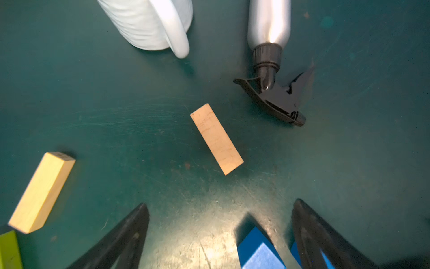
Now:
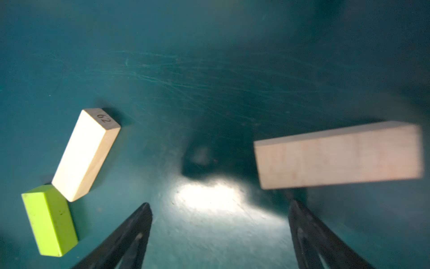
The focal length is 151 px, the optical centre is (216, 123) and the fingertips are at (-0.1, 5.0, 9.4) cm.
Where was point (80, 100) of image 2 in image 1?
[41, 151]
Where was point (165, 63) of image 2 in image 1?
[106, 113]
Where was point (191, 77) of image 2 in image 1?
[122, 117]
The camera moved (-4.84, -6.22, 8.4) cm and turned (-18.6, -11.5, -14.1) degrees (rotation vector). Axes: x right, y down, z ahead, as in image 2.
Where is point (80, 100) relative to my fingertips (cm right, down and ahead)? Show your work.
Match in image 1: (41, 151)
Lens distortion: small, but non-square pixels can throw off triangulation
Depth by eye ≈ 13.0 cm
Right of the camera = (x − centre x) × depth ÷ focal length = (80 − 216) × 13.0 ÷ 151 = -11.7 cm
Down from the camera = (y − centre y) × depth ÷ focal length = (100 − 123) × 13.0 ÷ 151 = -2.0 cm
Offset = (right, down, depth) − fingertips = (-11.7, -2.0, 13.0) − (-0.1, 5.0, 9.4) = (-11.6, -7.0, 3.6) cm
Would closing now pinch that exact spot? no
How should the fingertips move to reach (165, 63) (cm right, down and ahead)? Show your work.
Match in image 1: (106, 113)
Lens distortion: small, but non-square pixels can throw off triangulation
Depth by eye ≈ 10.8 cm
Right of the camera ≈ -3.6 cm
Down from the camera ≈ -4.0 cm
Offset = (right, down, depth) − fingertips = (-3.6, -4.0, 10.8) − (-0.1, 5.0, 9.4) = (-3.5, -9.0, 1.4) cm
Would closing now pinch that exact spot? no
